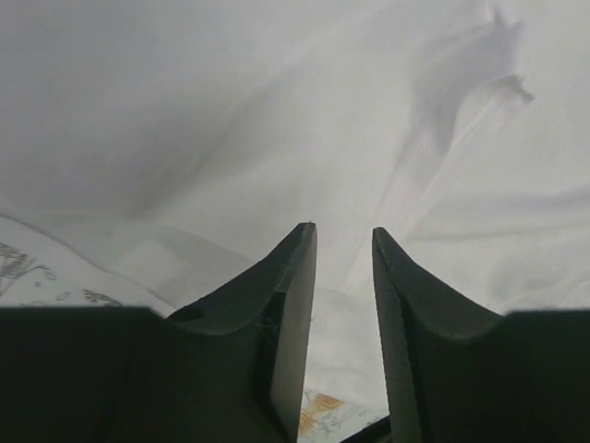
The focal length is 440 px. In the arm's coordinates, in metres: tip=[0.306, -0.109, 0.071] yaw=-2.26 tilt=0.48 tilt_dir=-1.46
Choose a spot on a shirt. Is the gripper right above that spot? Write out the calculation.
Shirt: at (277, 78)
Going straight down, the gripper lands at: (298, 158)
Error right in the image ≈ -0.006 m
Error up in the image ≈ 0.038 m
Image right, in the arm's axes = (cos(yaw), sin(yaw)) = (cos(-2.26), sin(-2.26)) = (-0.636, -0.772)
Image up, in the arm's axes = (-sin(yaw), cos(yaw)) = (0.772, -0.636)
Move = error right * image right + error up * image up = -0.006 * (-0.636, -0.772) + 0.038 * (0.772, -0.636) = (0.033, -0.020) m
Goal = tip + move = (0.306, -0.109) + (0.033, -0.020) = (0.339, -0.129) m
Distance to move = sqrt(0.033^2 + (-0.020)^2) = 0.039 m
Lined up (within 0.02 m)? 0.039 >= 0.02, so no
